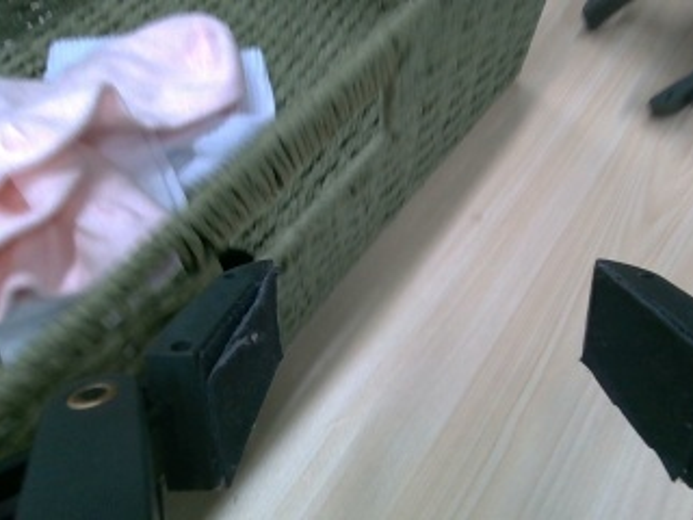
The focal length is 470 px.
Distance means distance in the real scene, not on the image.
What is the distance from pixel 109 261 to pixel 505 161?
0.207 meters

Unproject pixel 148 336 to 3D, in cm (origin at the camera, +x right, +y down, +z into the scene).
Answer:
(-4.3, 1.7, 10.7)

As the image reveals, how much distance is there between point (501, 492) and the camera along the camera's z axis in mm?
188

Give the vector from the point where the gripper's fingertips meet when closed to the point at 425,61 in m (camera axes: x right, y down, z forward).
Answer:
(0.009, -0.078, 0.053)

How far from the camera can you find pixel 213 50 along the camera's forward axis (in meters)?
0.262

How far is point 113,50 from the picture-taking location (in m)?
0.269

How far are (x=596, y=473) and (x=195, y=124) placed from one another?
241mm

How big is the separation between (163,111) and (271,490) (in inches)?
7.01

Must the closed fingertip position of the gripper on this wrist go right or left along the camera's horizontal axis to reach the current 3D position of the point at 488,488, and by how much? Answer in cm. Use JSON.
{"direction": "right", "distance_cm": 3.9}

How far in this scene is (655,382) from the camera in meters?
0.074

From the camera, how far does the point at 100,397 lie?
0.227ft

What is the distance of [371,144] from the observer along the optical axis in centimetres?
17.5

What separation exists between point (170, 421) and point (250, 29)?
29.0 cm

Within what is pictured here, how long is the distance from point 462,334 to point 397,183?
0.077 meters

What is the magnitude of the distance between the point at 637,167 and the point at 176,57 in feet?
0.894

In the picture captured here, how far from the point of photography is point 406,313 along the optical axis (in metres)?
0.223

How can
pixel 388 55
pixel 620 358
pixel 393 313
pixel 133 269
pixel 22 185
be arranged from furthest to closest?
pixel 393 313 → pixel 22 185 → pixel 388 55 → pixel 133 269 → pixel 620 358

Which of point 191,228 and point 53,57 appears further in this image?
point 53,57

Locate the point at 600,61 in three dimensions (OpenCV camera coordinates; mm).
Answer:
(173, -135, 304)

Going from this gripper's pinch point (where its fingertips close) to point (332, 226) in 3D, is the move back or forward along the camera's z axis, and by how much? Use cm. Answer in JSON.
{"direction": "forward", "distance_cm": 6.9}

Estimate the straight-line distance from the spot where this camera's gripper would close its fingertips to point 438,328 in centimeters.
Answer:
11.3

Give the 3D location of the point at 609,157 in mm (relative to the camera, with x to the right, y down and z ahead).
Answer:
(159, -62, 269)

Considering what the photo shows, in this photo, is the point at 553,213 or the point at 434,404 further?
the point at 553,213

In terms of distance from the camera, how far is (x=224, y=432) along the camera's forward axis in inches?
2.91

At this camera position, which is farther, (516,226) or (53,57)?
(53,57)

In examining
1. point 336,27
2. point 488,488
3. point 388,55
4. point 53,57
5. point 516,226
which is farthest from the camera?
point 336,27

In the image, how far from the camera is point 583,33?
31.5 centimetres
